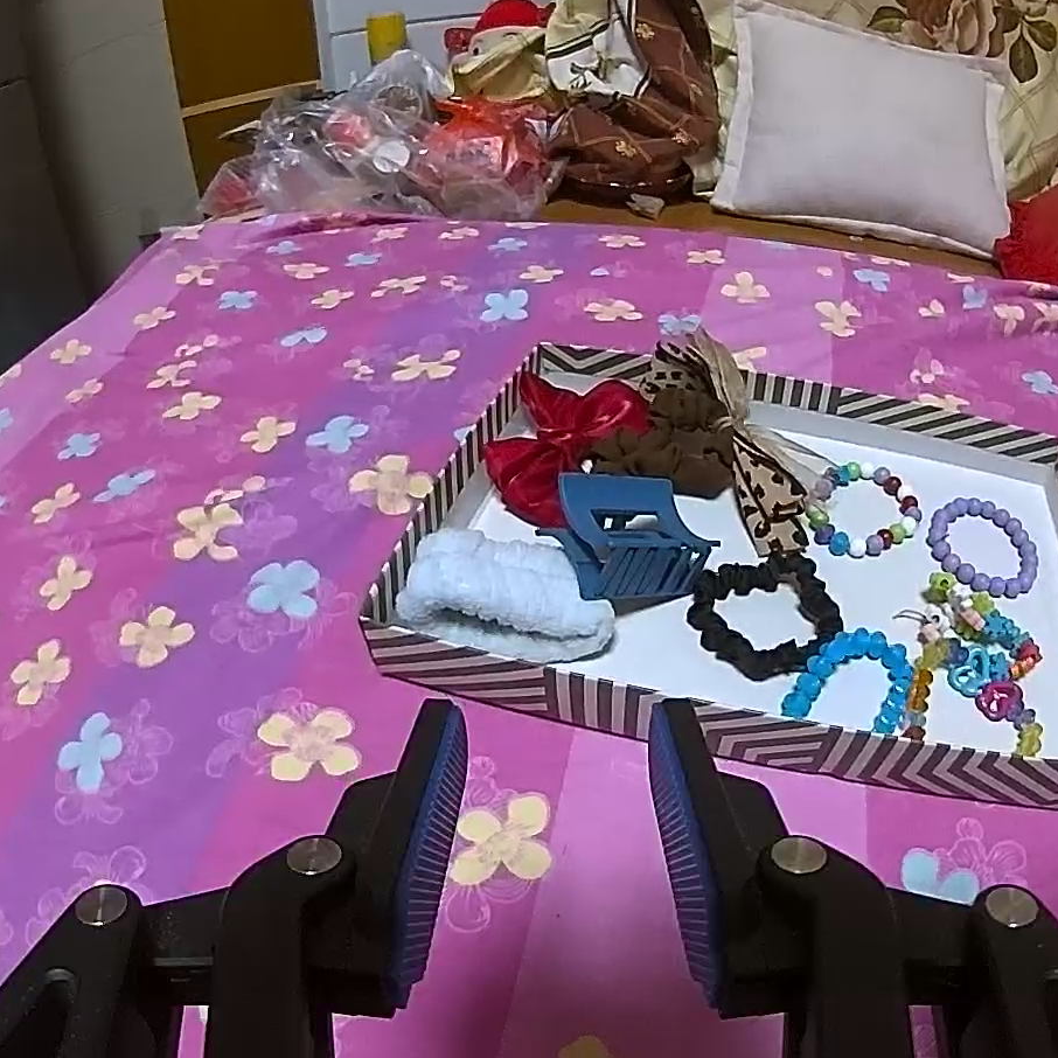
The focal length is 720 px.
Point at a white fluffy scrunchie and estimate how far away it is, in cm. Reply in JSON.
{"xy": [478, 591], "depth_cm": 27.4}
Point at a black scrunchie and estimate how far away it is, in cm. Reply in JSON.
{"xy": [795, 570], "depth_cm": 31.1}
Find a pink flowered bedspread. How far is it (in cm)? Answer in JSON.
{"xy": [108, 670], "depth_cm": 29.7}
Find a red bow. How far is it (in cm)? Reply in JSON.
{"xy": [523, 465], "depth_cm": 36.1}
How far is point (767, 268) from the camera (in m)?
0.58
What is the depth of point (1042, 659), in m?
0.27
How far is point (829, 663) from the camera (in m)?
0.27
